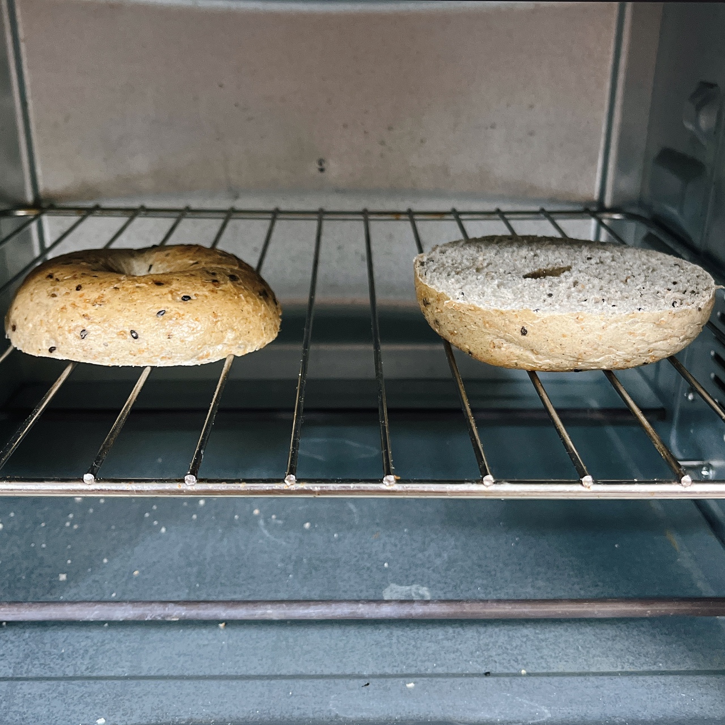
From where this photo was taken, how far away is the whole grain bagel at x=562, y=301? That's 40.0 centimeters.
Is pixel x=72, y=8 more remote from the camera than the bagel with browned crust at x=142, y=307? Yes
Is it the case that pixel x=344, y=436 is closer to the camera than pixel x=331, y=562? No
